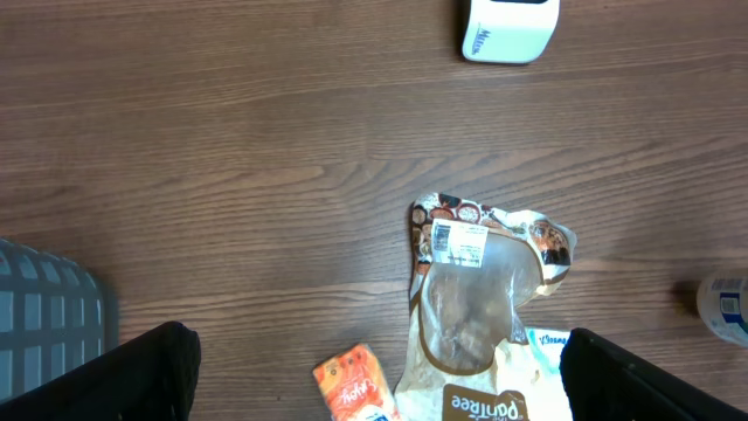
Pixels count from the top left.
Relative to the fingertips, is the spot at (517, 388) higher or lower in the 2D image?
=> lower
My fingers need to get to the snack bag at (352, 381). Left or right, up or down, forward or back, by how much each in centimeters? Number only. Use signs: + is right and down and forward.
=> [-1.9, 19.9, 15.4]
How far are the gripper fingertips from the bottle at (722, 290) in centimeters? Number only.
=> 38.5
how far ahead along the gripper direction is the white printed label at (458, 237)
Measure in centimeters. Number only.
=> 21.2
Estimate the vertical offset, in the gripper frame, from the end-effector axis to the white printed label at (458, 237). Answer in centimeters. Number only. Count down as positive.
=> 9.1
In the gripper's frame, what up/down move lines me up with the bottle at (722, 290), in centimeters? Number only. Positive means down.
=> 13.4
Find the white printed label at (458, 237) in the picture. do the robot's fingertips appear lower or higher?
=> lower
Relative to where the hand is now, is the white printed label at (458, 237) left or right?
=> right
